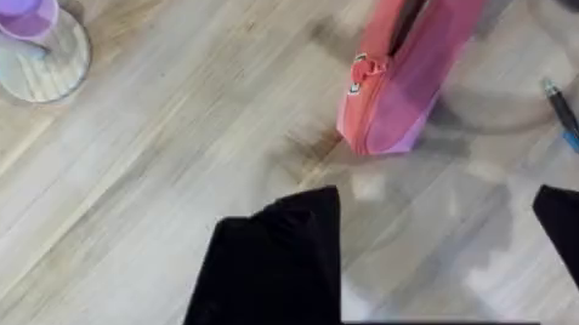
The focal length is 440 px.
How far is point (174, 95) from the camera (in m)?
0.449
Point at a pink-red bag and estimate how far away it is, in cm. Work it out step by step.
Pixel: (398, 77)
Opposite edges: (362, 39), (445, 77)
Apparent size = √((445 - 362)² + (77 - 39)²) = 91 px
Real size ≈ 7.8 cm
Depth = focal length × real size / apparent size = 440 × 7.8 / 91 = 37.7 cm
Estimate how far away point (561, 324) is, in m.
0.419
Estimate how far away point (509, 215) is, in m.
0.425
